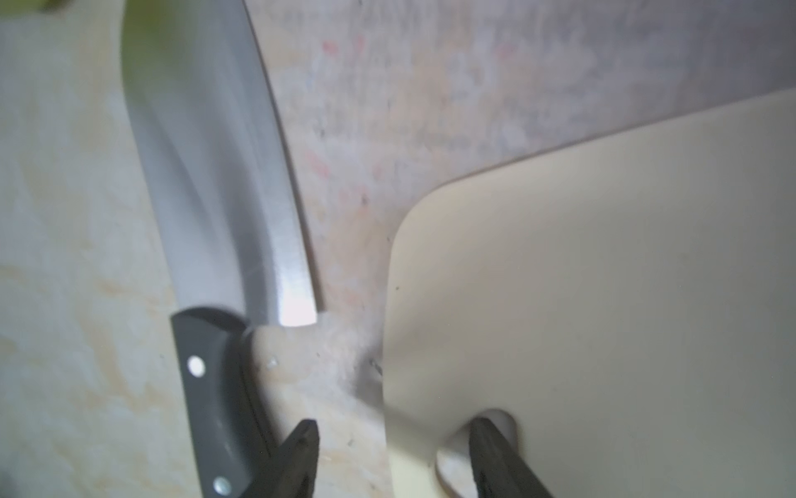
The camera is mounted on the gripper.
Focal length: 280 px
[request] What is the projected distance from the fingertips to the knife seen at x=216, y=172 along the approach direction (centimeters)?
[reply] 4.9 cm
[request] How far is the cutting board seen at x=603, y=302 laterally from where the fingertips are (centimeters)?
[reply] 5.6 cm to the right
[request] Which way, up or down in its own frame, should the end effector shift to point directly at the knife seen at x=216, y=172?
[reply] up
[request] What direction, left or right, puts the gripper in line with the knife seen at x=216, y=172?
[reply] left
